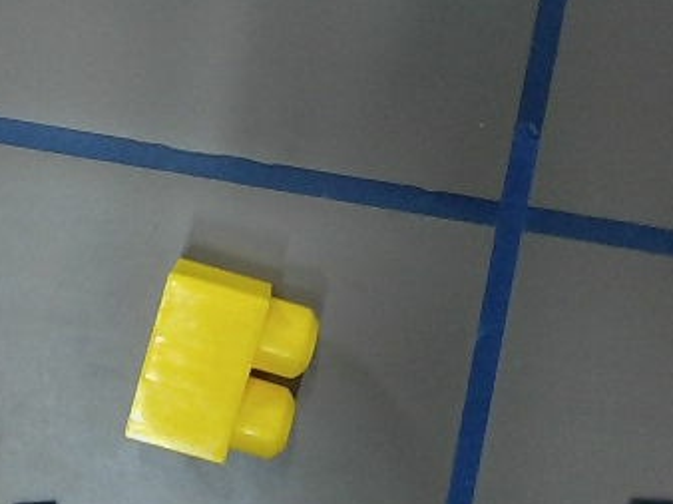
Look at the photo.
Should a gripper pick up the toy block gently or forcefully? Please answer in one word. Gently
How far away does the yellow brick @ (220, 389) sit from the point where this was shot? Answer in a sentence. Measured from the camera, the yellow brick @ (220, 389) is 32.8 centimeters away.
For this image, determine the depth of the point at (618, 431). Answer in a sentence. The point at (618, 431) appears at a camera distance of 36.8 centimeters.
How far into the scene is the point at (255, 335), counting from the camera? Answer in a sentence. Along the camera's viewing axis, the point at (255, 335) is 32.6 centimeters out.
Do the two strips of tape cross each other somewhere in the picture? Yes, the two strips cross each other.
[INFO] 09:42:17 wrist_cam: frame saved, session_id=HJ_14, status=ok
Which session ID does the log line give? HJ_14
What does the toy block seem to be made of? Shiny plastic
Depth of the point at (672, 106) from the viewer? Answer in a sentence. The camera sees the point at (672, 106) at a depth of 34.9 centimeters.
